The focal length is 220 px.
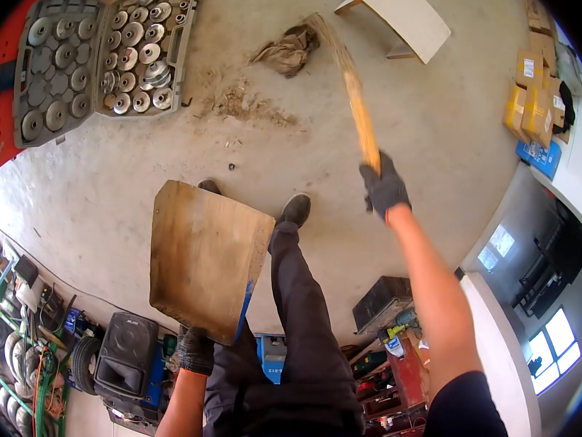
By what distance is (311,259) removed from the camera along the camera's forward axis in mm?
1060

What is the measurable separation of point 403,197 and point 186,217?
42.5cm

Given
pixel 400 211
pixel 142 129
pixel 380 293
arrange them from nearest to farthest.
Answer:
1. pixel 400 211
2. pixel 142 129
3. pixel 380 293

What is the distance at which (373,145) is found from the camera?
0.419 m

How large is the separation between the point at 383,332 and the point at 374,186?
1.211 meters

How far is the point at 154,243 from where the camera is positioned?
399 millimetres

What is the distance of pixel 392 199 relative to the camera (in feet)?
1.184

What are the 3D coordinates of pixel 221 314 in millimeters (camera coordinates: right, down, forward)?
(-153, 212, 445)

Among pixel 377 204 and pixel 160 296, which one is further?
pixel 160 296

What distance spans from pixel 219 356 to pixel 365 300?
108.9 centimetres

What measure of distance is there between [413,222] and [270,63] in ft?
1.962

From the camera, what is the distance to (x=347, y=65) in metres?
0.395

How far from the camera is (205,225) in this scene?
421 millimetres

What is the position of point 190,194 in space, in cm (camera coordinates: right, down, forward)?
(-20.0, -4.9, 41.5)

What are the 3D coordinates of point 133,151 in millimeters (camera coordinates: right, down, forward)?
(-591, -257, 664)

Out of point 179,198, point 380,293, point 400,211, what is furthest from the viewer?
point 380,293

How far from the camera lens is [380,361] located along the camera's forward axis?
163.9 centimetres

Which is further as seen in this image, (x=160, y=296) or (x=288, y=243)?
(x=288, y=243)

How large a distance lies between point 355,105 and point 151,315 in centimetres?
172.8

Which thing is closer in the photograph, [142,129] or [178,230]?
[178,230]

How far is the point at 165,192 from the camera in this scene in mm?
392

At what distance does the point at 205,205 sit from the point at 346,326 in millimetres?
1627

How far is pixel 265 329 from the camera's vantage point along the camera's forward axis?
4.834 ft
